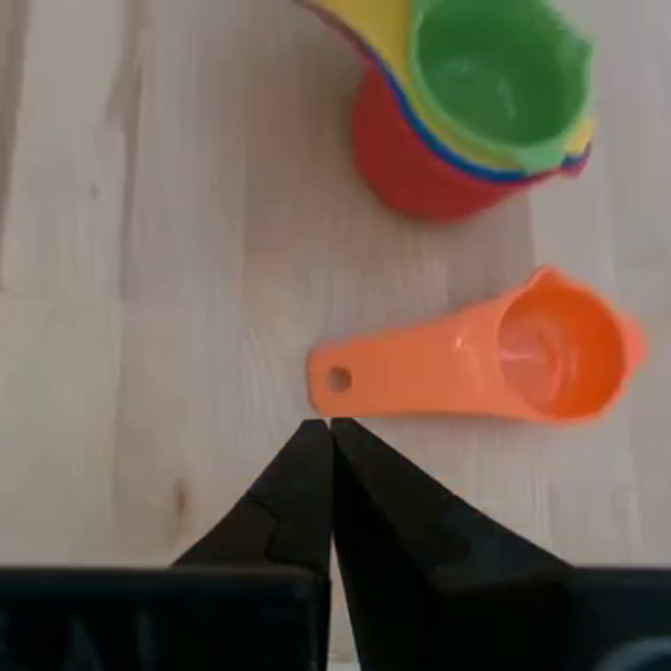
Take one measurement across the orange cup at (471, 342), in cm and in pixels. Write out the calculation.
Physical size ≈ 12.0 cm
Edges: (355, 339), (646, 348)
Size in the image = √((646 - 355)² + (348 - 339)²) = 291 px
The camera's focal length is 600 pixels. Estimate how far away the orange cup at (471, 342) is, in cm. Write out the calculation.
Depth = focal length × physical size / size in the image = 600 × 12.0 / 291 = 24.7 cm
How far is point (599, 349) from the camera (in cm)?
25.2
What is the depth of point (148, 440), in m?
0.228
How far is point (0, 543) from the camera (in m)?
0.210
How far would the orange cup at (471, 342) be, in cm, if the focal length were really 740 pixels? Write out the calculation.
Depth = focal length × physical size / size in the image = 740 × 12.0 / 291 = 30.5 cm
